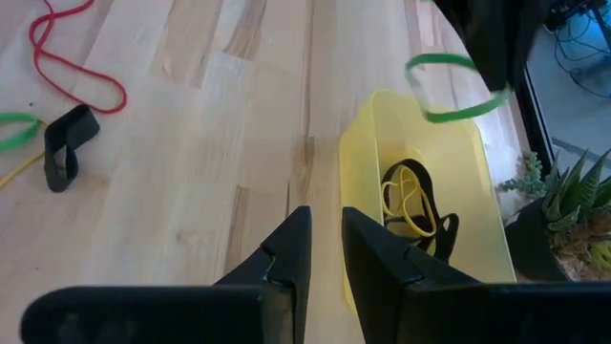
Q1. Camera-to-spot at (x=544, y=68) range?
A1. 97.6 inches, roughly.

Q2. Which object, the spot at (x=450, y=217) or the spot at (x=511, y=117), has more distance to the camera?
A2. The spot at (x=511, y=117) is more distant.

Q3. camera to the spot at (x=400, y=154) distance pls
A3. 13.0 inches, roughly.

